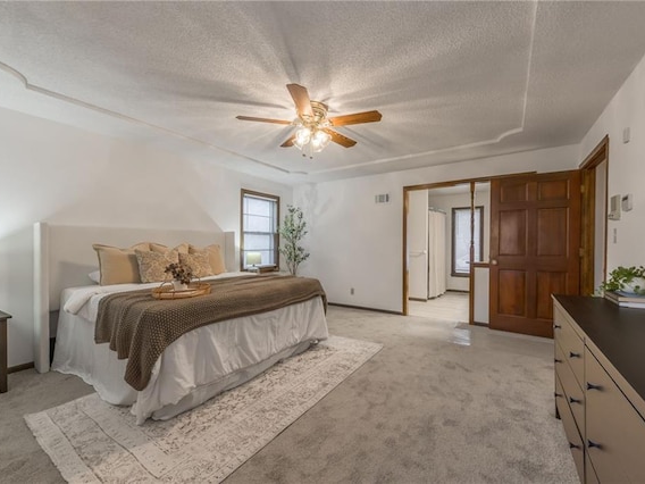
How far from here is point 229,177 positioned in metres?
5.01

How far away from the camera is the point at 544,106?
2707 mm

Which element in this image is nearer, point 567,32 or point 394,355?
point 567,32

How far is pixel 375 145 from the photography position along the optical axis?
3896 mm

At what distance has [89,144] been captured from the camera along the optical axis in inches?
134

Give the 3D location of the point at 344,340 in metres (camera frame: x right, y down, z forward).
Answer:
(0.28, 1.23, 3.70)

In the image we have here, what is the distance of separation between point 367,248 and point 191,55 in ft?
13.4

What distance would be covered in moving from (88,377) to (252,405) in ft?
5.14

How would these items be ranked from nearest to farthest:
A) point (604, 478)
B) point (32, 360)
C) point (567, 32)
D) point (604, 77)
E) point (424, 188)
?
point (604, 478), point (567, 32), point (604, 77), point (32, 360), point (424, 188)

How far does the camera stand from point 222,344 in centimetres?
238

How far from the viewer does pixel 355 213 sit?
5.58 m

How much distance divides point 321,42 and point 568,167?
376 cm

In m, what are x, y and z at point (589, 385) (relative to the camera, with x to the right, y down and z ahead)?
(1.09, 0.58, 1.17)

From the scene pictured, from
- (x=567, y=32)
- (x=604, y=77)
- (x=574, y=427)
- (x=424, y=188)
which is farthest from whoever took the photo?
(x=424, y=188)

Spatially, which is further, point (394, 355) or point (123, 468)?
point (394, 355)

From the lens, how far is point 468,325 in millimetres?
4363

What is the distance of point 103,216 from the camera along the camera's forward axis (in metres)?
3.53

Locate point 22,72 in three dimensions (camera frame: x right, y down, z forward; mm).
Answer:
(-2288, -1296, 2295)

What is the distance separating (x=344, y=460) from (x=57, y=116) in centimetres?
402

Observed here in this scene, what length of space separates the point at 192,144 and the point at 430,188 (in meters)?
3.63

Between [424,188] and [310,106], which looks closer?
[310,106]

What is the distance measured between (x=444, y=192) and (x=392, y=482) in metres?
6.72

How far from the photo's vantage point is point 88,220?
134 inches
